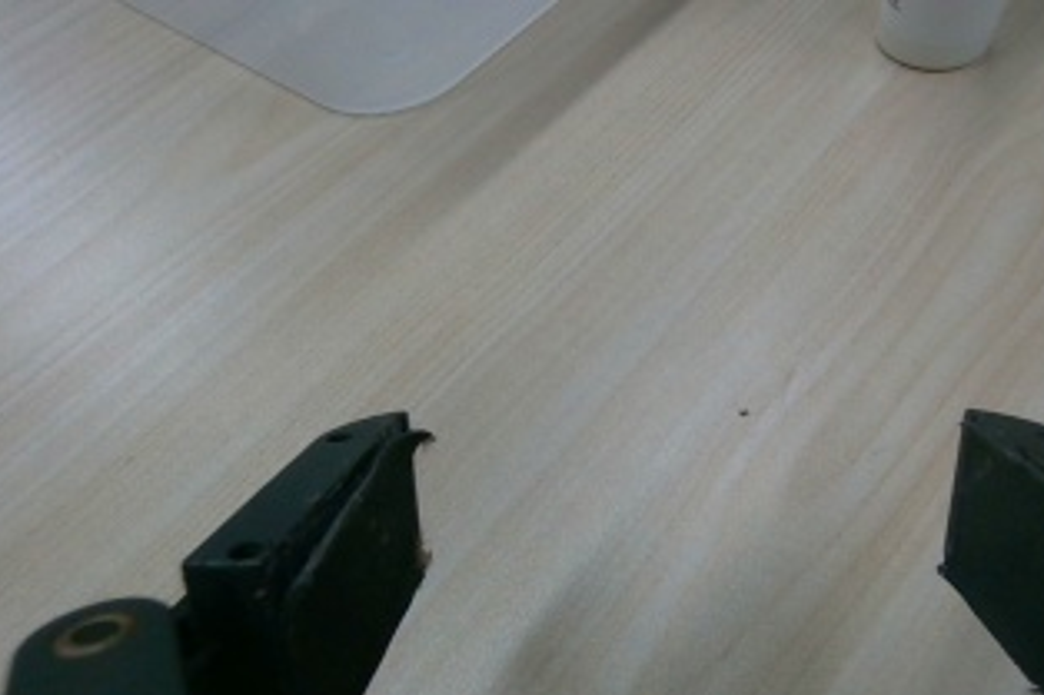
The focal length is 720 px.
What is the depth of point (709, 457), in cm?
14.5
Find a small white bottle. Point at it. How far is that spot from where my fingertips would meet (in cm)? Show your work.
Where the fingertips would meet: at (690, 447), depth: about 11.4 cm
Small white bottle: at (935, 31), depth: about 19.0 cm
Forward = object depth - fingertip depth = 19.0 - 11.4 = 7.6 cm
Right of the fingertips: about 7.2 cm
Down from the fingertips: about -10.5 cm
Straight-line distance = sqrt(forward^2 + right^2 + down^2) = sqrt(7.6^2 + 7.2^2 + (-10.5)^2) = 14.8 cm
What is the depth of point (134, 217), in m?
0.192
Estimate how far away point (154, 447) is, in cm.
15.8
